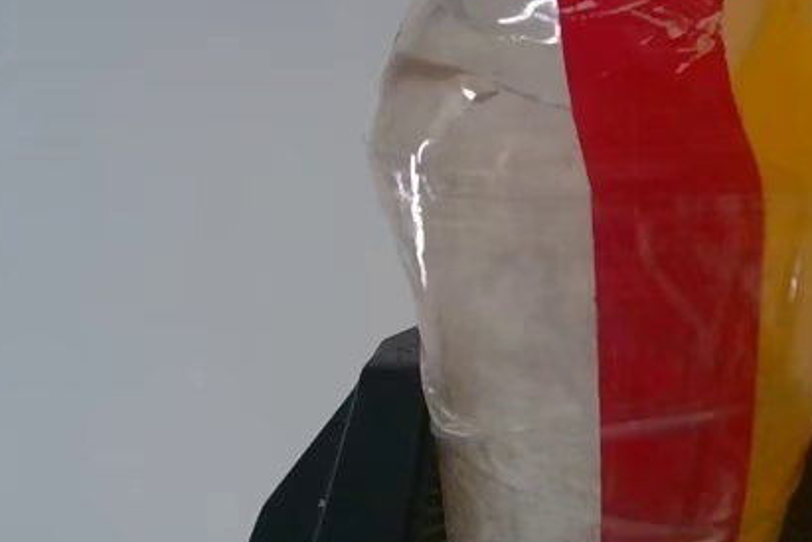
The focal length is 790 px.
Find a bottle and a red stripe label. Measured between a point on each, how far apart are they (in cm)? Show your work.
Bottle: at (674, 341), depth ≈ 6.1 cm
Red stripe label: at (674, 291), depth ≈ 5.9 cm
Offset across the image ≈ 0.4 cm
Depth offset = 6.1 − 5.9 = 0.2 cm
Straight-line distance = √(offset across the image² + depth offset²) = √(0.4² + 0.2²) = 0.4 cm
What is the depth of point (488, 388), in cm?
6.5
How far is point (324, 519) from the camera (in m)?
0.06
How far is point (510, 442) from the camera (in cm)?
6.7
